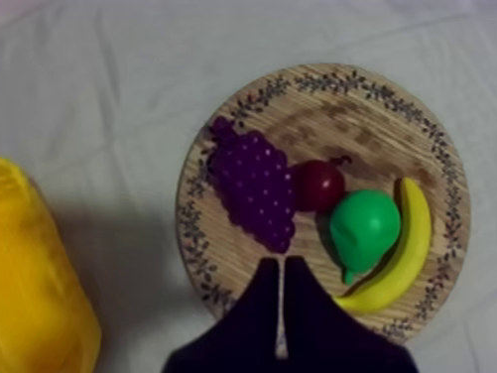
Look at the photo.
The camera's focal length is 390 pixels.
Is there more horizontal room between the grey-white cloth at (87, 79) and the left edge of the photo than between it and the right edge?
no
The green toy pear would end up on which side, right or left, if the picture were turned through 180°?
left
Does nudging the yellow toy banana on its left side, as the camera sees it, move it closer or farther, relative to the small red fruit at (317, 186)?
farther
The arm sets a ruler down so it separates the yellow toy banana from the small red fruit at (317, 186). Which side of the ruler is the yellow toy banana on in the image, left or right?
right
Pushing it away from the image centre, which direction does the green toy pear go: right or left?
right
